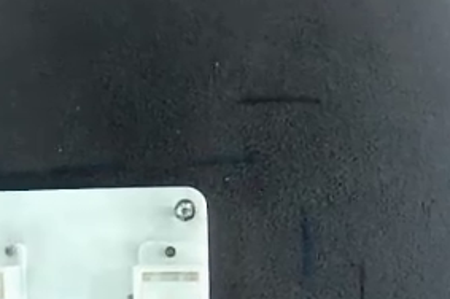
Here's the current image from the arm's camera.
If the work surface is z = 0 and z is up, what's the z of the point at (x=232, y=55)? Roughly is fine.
It's 0 millimetres up.
